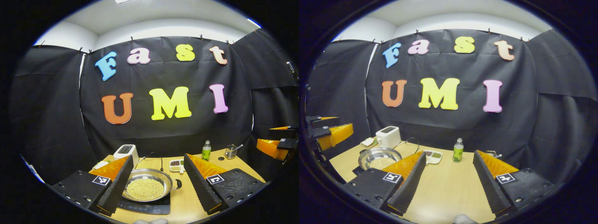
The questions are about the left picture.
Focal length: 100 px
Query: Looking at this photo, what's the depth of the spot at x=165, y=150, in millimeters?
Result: 803 millimeters
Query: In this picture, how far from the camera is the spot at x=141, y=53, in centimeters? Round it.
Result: 77 centimeters
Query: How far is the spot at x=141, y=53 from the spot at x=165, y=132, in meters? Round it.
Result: 0.83 meters
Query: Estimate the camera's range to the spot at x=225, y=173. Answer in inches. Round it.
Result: 2 inches
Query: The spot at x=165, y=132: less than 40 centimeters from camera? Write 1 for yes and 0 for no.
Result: 0
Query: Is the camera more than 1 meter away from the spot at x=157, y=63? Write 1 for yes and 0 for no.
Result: 0
